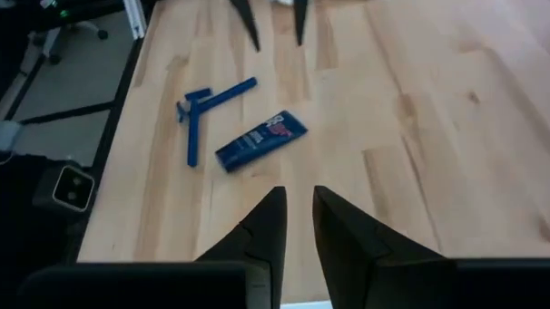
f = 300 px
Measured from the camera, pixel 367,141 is 315mm away.
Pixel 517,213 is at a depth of 247mm.
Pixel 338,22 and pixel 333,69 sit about 95mm from each other.
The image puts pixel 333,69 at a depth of 380mm.
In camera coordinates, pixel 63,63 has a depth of 2143mm.
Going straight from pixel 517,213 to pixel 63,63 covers 2682mm.
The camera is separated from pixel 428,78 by 338mm.
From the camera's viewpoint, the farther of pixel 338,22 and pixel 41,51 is pixel 41,51.
